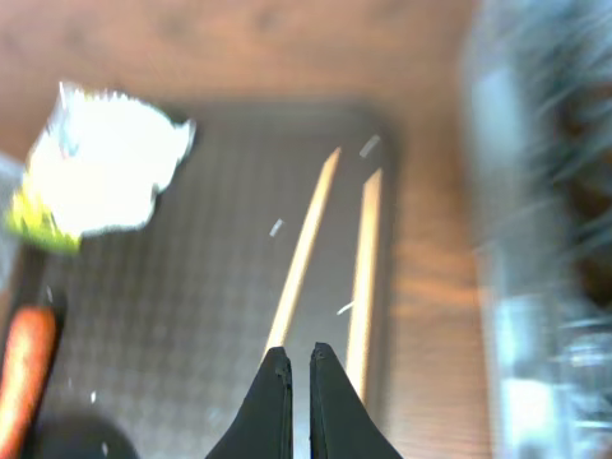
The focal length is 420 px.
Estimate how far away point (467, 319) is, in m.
0.28
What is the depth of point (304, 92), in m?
0.34
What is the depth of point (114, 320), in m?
0.33
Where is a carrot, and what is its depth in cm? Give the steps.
Location: (32, 333)
Edge pixels: (2, 380), (41, 389)
Span in pixels = √((41 − 2)² + (389 − 380)²) = 40 px
Actual span ≈ 2.8 cm
Distance from the camera = focal length × actual span ÷ span in pixels = 420 × 2.8 ÷ 40 = 29.4 cm
